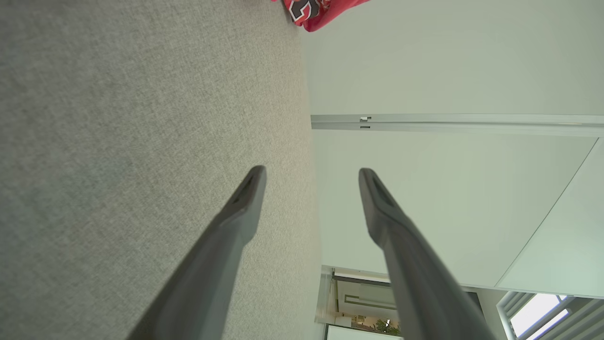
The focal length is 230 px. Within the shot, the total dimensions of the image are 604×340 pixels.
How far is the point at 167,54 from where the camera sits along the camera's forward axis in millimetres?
119

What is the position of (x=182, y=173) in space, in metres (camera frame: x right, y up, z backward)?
(-0.071, -0.006, -0.138)

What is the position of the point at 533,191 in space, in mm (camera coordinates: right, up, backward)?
(848, -104, -794)

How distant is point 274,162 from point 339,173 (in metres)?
0.706

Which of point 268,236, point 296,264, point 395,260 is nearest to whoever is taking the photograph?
point 395,260

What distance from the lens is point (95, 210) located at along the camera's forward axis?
9.9 cm

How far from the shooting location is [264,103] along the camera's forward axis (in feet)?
0.724

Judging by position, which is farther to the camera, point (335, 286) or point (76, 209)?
point (335, 286)

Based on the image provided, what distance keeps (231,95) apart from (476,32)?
694 mm

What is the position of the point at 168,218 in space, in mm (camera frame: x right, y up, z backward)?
(-77, -33, -134)

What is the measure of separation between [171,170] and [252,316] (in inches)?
7.81

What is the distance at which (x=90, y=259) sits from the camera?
0.329ft

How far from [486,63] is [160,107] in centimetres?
78.5

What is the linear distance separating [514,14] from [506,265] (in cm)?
109.9

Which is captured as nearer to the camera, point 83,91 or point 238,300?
point 83,91

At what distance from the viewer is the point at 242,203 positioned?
0.261ft

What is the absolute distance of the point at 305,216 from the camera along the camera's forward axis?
412 mm

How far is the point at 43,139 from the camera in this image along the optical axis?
7.9cm

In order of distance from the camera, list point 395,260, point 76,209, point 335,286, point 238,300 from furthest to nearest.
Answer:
point 335,286
point 238,300
point 76,209
point 395,260

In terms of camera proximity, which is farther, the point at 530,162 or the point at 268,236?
the point at 530,162

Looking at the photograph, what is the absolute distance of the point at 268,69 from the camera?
22.6 centimetres

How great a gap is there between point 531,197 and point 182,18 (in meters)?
1.165

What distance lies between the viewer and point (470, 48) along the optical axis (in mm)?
586
